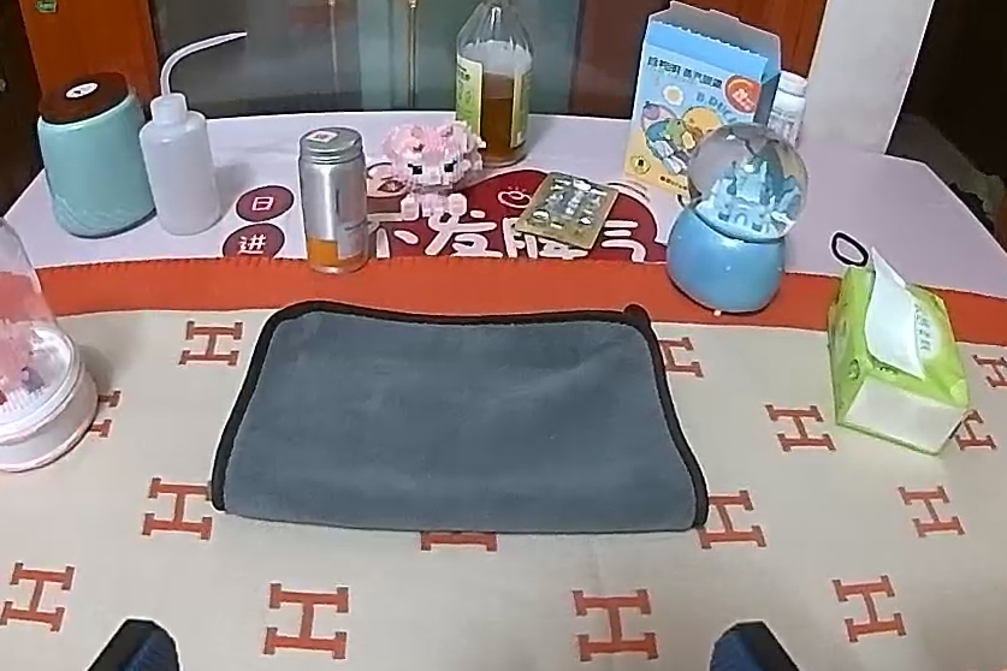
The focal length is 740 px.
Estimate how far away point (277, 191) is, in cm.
69.0
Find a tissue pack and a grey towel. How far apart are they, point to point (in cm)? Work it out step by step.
Tissue pack: pixel (893, 370), depth: about 45.8 cm
Grey towel: pixel (460, 425), depth: about 48.3 cm
Offset across the image: about 31.4 cm
Depth offset = 48.3 - 45.8 = 2.5 cm
Distance = sqrt(offset across the image^2 + depth offset^2) = sqrt(31.4^2 + 2.5^2) = 31.5 cm
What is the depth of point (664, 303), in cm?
58.5
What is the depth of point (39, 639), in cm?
38.5
